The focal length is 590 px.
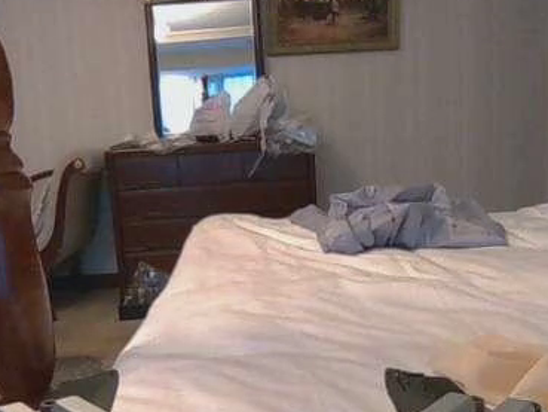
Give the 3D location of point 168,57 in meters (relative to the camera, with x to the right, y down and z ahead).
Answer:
(-0.650, -0.908, 3.611)

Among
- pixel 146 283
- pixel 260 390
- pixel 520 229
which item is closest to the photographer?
pixel 260 390

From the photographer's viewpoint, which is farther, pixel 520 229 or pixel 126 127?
pixel 126 127

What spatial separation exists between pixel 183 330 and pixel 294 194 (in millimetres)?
2554

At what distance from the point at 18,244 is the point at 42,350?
0.147 m

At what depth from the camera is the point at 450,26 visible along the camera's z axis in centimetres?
376.8

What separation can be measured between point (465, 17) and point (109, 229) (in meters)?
2.584

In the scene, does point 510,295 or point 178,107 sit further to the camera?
point 178,107

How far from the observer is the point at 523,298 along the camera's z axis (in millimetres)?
856

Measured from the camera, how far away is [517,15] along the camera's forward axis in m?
3.791

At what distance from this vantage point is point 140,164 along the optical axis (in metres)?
3.211

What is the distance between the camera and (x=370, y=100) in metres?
3.775

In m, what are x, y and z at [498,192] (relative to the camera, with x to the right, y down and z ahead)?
(1.423, -0.079, 3.879)

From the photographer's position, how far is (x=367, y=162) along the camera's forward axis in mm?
3807

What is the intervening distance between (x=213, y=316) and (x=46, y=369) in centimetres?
24.3

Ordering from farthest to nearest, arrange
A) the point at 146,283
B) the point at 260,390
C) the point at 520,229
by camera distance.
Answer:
the point at 146,283, the point at 520,229, the point at 260,390

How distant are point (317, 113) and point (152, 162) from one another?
1133mm

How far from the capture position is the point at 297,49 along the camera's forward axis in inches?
145.98

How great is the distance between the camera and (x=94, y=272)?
3.740 m

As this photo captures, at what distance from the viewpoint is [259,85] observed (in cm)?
338.0

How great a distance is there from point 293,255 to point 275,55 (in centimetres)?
265.1

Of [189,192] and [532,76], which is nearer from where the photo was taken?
[189,192]

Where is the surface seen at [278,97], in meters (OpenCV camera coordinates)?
(0.019, -0.597, 3.306)
